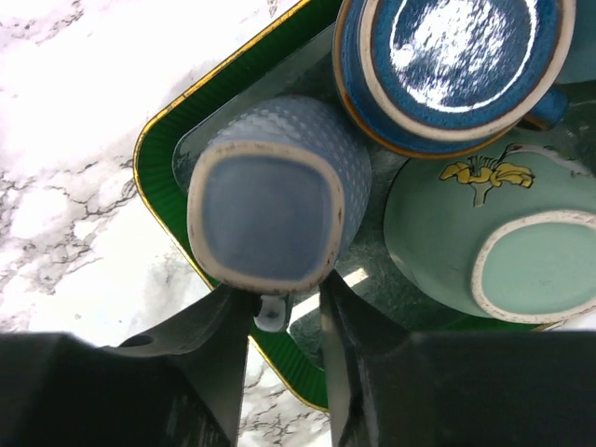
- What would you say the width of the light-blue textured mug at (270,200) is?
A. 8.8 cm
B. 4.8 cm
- B.
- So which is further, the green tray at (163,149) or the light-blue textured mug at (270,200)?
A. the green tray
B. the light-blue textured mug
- A.
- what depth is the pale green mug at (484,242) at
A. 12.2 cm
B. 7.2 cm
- A.
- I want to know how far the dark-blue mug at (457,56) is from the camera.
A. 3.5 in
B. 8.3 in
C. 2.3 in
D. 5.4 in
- A.
